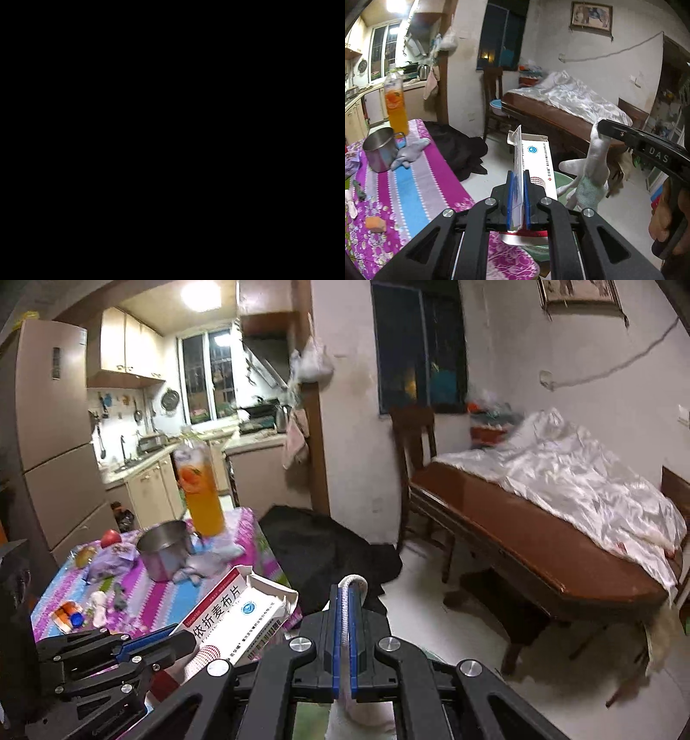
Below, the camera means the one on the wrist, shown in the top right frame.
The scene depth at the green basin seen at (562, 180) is 39.2 cm.
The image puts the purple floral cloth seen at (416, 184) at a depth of 26.6 cm.
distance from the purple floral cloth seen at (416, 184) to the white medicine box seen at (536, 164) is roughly 32.0 cm
